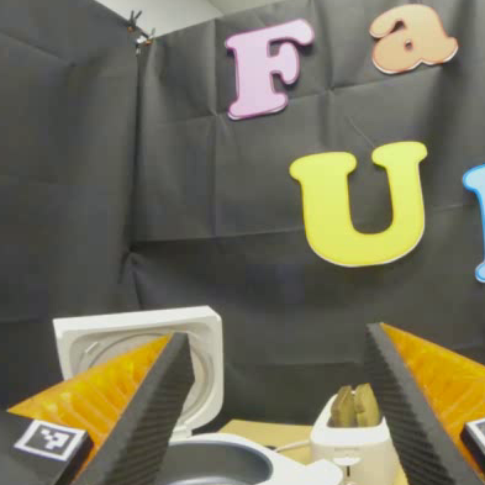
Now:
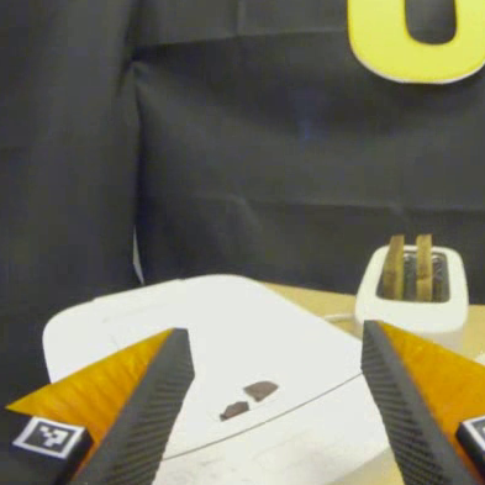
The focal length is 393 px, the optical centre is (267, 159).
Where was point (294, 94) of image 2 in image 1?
[266, 280]
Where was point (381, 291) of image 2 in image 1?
[331, 423]
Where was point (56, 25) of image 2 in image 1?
[65, 219]
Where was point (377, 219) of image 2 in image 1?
[344, 372]
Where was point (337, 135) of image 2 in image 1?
[304, 310]
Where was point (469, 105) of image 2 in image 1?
[411, 273]
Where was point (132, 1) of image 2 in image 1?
[126, 195]
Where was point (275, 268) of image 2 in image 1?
[265, 416]
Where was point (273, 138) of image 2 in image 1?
[252, 316]
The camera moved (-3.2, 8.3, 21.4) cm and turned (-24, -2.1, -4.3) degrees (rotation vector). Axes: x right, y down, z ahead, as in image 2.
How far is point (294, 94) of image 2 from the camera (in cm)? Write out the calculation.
Same point in image 1: (266, 280)
Lens distortion: too large to triangulate
Estimated depth ≈ 81.7 cm
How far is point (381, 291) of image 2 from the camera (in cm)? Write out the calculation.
Same point in image 1: (331, 423)
Lens distortion: too large to triangulate
Estimated depth ≈ 47.1 cm
